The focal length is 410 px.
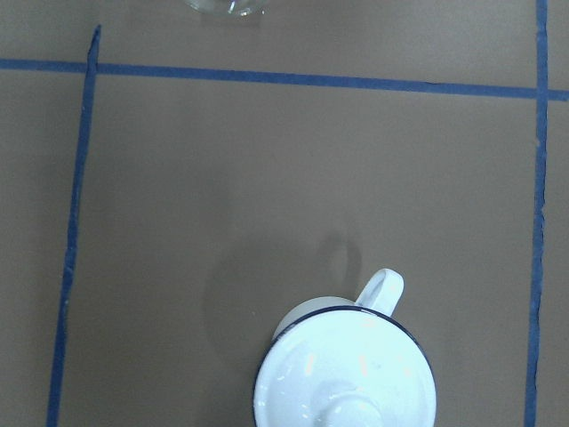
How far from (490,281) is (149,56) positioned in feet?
1.146

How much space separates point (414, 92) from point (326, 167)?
0.101m

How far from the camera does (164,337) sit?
345mm

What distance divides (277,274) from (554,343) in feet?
0.779

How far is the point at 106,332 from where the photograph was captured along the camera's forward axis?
0.345m

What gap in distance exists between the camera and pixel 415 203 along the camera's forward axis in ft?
1.151

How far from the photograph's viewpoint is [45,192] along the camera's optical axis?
1.158 ft

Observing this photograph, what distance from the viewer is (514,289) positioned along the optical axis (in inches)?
13.60

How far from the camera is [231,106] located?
1.173ft

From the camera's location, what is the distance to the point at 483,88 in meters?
0.357

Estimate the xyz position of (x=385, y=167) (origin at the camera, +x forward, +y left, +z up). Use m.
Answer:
(0.353, -0.086, 0.041)

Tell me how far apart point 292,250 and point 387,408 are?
15.0cm

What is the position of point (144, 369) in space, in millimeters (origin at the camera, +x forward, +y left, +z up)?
(343, 116, -127)

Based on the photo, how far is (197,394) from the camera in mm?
341

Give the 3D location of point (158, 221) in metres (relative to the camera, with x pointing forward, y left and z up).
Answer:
(0.351, 0.107, -0.005)

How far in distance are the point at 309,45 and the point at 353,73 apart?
0.148 ft

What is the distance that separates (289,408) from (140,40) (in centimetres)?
32.0

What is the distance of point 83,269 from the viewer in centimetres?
34.9
